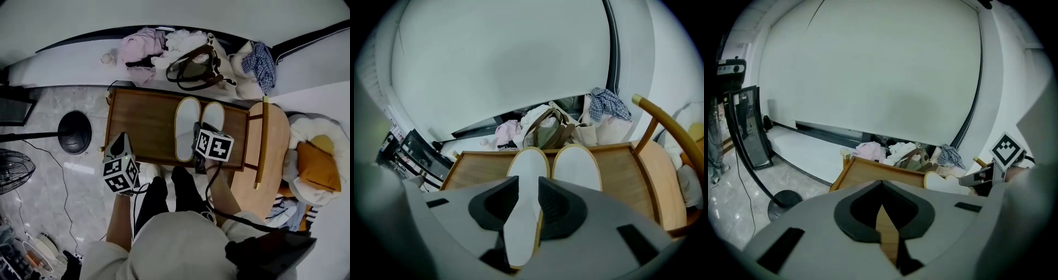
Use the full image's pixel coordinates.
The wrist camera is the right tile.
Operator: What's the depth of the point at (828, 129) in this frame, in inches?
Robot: The depth is 36.6 inches.
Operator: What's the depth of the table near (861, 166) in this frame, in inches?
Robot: The depth is 11.1 inches.
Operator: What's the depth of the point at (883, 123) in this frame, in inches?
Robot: The depth is 24.8 inches.
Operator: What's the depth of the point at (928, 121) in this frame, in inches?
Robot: The depth is 24.2 inches.
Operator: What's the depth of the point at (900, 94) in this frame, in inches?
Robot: The depth is 20.7 inches.
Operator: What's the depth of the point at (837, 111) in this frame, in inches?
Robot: The depth is 22.9 inches.
